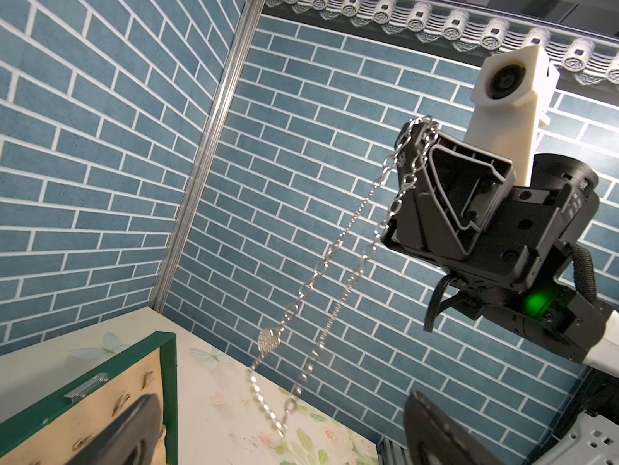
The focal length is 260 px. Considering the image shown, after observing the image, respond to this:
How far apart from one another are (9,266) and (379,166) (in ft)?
2.421

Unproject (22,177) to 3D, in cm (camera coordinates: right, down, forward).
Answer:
(-42.1, -7.7, 33.9)

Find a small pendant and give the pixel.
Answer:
[268, 340]

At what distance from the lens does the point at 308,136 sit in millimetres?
689

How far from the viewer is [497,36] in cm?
61.6

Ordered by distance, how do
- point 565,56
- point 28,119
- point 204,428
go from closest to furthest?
point 28,119, point 204,428, point 565,56

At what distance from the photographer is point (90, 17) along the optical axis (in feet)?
1.179

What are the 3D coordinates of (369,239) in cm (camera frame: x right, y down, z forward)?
(14.5, 2.1, 67.1)

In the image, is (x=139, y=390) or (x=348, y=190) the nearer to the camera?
(x=139, y=390)

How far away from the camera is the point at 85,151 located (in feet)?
1.358

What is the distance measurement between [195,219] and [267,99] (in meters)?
0.368

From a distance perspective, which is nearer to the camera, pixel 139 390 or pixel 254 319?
pixel 139 390

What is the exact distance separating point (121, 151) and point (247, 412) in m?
0.558

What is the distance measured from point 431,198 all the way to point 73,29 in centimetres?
50.5

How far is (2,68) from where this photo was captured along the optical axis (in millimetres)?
288

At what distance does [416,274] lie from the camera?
2.164 ft

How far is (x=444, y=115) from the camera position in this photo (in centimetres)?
65.0

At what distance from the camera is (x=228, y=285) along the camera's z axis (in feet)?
2.361
